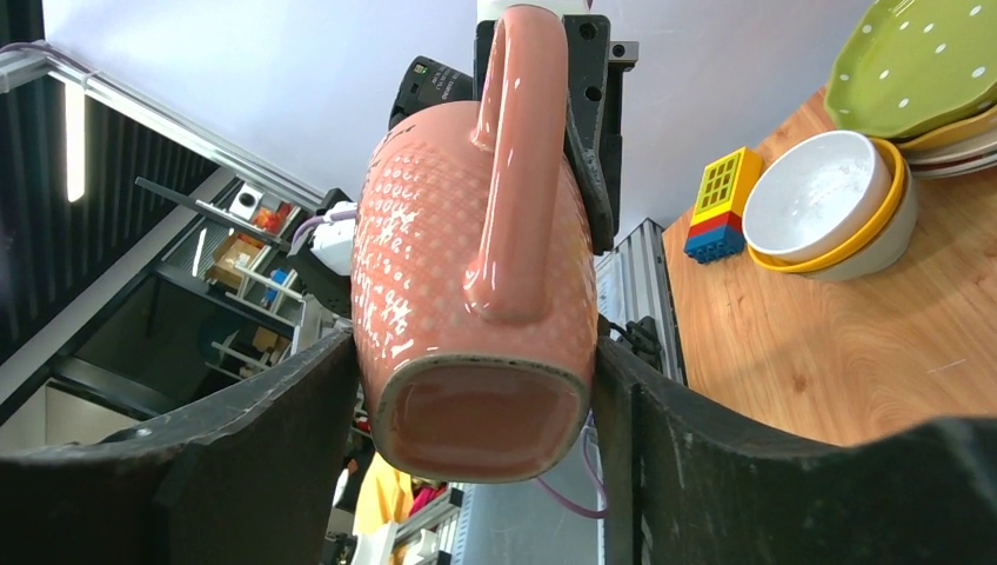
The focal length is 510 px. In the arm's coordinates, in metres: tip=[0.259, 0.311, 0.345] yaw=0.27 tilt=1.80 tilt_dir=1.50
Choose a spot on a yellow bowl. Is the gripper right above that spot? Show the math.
Yellow bowl: pixel (875, 226)
Going straight down, the gripper lands: below the picture
Offset right in the picture: about 0.118 m
Offset up in the picture: about 0.207 m
Picture right, in the arm's axes = (cos(yaw), sin(yaw)) = (cos(0.27), sin(0.27)) = (0.964, 0.267)
Picture up, in the arm's axes = (-sin(yaw), cos(yaw)) = (-0.267, 0.964)
Move = offset right * picture right + offset up * picture up = 0.118 * (0.964, 0.267) + 0.207 * (-0.267, 0.964) = (0.058, 0.231) m
Target = tip + move = (0.259, 0.311) + (0.058, 0.231) = (0.317, 0.542) m
Length of the move = sqrt(0.058^2 + 0.231^2) = 0.238 m
Lined up (within 0.02 m)? 0.238 >= 0.02, so no
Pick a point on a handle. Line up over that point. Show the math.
Handle: pixel (517, 165)
Going straight down, the gripper lands: below the picture
Offset right in the picture: about 0.052 m
Offset up in the picture: about -0.014 m, after correcting for the viewing angle (in raw pixels, the point is above the landing spot)
Picture right, in the arm's axes = (cos(yaw), sin(yaw)) = (cos(0.27), sin(0.27)) = (0.964, 0.267)
Picture up, in the arm's axes = (-sin(yaw), cos(yaw)) = (-0.267, 0.964)
Move = offset right * picture right + offset up * picture up = 0.052 * (0.964, 0.267) + (-0.014) * (-0.267, 0.964) = (0.054, 0.000) m
Target = tip + move = (0.259, 0.311) + (0.054, 0.000) = (0.313, 0.311) m
Length of the move = sqrt(0.054^2 + 0.000^2) = 0.054 m
Lined up to begin with (within 0.02 m)? 0.054 >= 0.02, so no
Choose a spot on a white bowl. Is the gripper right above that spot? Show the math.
White bowl: pixel (823, 194)
Going straight down, the gripper lands: below the picture
Offset right in the picture: about 0.119 m
Offset up in the picture: about 0.269 m
Picture right, in the arm's axes = (cos(yaw), sin(yaw)) = (cos(0.27), sin(0.27)) = (0.964, 0.267)
Picture up, in the arm's axes = (-sin(yaw), cos(yaw)) = (-0.267, 0.964)
Move = offset right * picture right + offset up * picture up = 0.119 * (0.964, 0.267) + 0.269 * (-0.267, 0.964) = (0.043, 0.291) m
Target = tip + move = (0.259, 0.311) + (0.043, 0.291) = (0.302, 0.602) m
Length of the move = sqrt(0.043^2 + 0.291^2) = 0.294 m
Lined up (within 0.02 m)? 0.294 >= 0.02, so no
